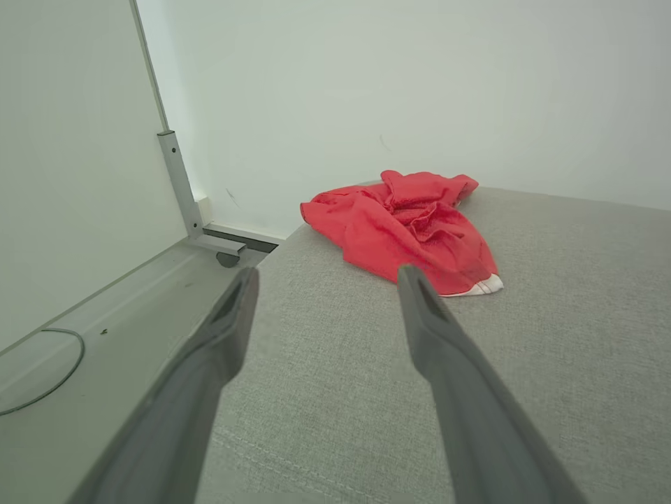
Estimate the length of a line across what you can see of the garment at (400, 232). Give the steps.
Actual span ≈ 18.7 cm
Edge pixels: (313, 229), (482, 236)
Span in the image = sqrt((482 - 313)^2 + (236 - 229)^2) = 169 px
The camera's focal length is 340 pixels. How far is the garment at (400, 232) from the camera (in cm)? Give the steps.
Distance = focal length * actual span / span in the image = 340 * 18.7 / 169 = 37.6 cm
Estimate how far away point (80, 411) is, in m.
0.67
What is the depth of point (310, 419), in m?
0.25
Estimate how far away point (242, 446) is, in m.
0.24
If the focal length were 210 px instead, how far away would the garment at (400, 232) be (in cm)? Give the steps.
Distance = focal length * actual span / span in the image = 210 * 18.7 / 169 = 23.2 cm
